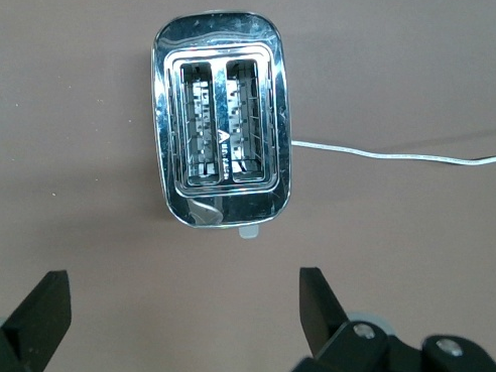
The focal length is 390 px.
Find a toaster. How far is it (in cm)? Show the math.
Location: (221, 123)
Edge pixels: (213, 12), (230, 226)
Size in pixels = sqrt((230 - 213)^2 + (226 - 12)^2) = 215 px
True size: about 24.3 cm
Depth = focal length * true size / size in pixels = 390 * 24.3 / 215 = 44.1 cm
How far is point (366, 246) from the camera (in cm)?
63.2
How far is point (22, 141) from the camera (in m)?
0.62
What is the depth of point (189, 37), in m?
0.43
